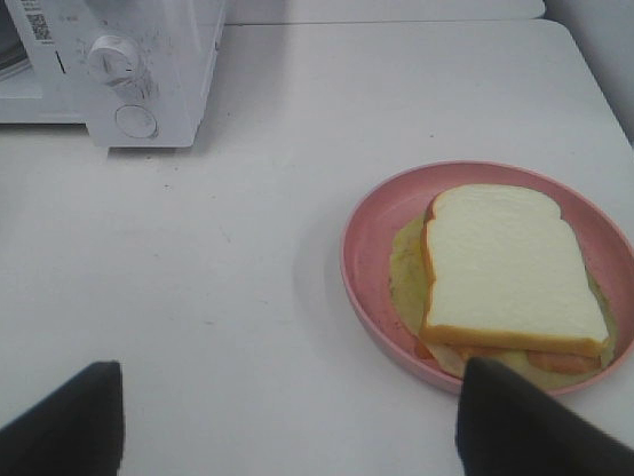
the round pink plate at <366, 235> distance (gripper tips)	34.5 centimeters.
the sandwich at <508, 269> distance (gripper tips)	29.8 centimeters.
